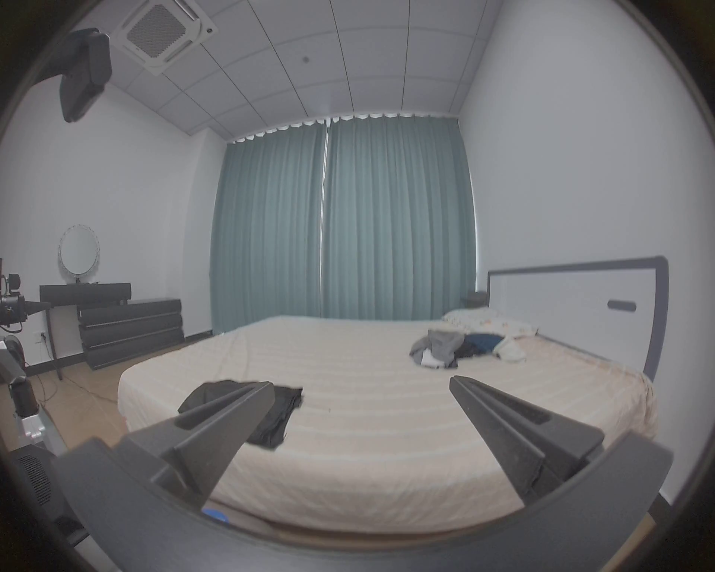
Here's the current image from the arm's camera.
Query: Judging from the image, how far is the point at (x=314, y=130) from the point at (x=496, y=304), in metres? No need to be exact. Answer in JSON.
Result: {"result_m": 2.8}
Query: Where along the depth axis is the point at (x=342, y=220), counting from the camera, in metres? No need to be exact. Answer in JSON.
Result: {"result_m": 2.0}
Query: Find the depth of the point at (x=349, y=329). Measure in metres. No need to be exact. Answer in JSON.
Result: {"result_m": 1.4}
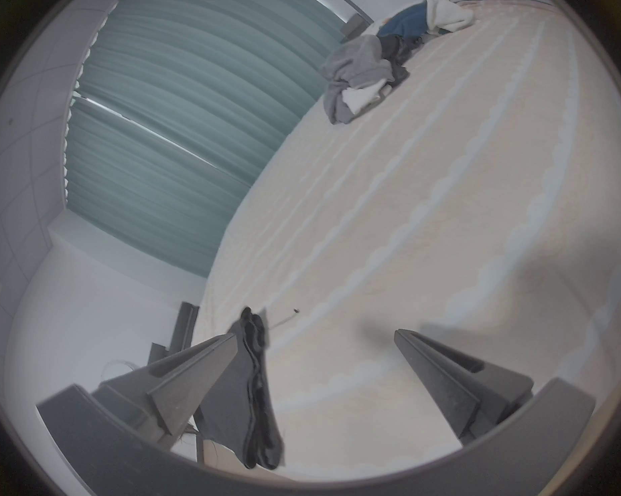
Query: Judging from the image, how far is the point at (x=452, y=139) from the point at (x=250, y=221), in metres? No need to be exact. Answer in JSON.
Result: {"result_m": 0.7}
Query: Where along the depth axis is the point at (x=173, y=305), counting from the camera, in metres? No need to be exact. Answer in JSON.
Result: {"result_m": 1.9}
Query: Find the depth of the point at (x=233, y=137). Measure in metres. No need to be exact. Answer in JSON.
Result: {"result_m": 1.3}
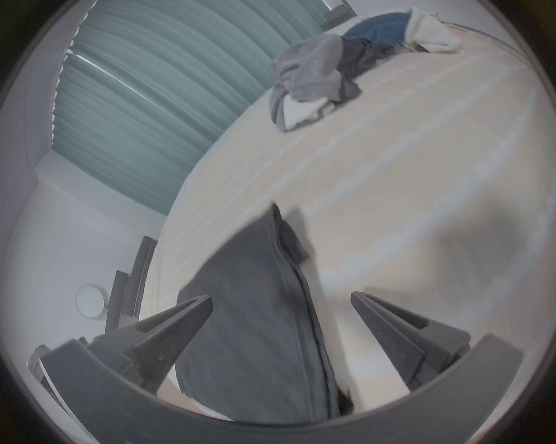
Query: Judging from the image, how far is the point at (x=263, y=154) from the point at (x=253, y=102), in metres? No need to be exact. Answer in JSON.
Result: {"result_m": 1.3}
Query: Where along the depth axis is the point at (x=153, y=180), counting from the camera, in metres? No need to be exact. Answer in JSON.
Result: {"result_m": 1.7}
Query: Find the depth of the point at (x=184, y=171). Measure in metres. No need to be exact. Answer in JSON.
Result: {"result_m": 1.7}
